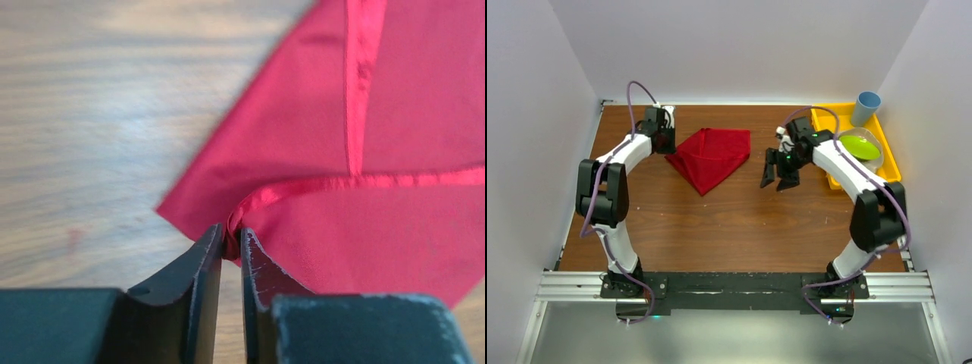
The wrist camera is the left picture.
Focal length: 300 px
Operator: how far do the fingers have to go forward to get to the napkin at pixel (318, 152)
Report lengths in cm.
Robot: 7 centimeters
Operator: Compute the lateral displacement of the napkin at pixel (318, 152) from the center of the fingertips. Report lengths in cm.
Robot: 6 centimeters right
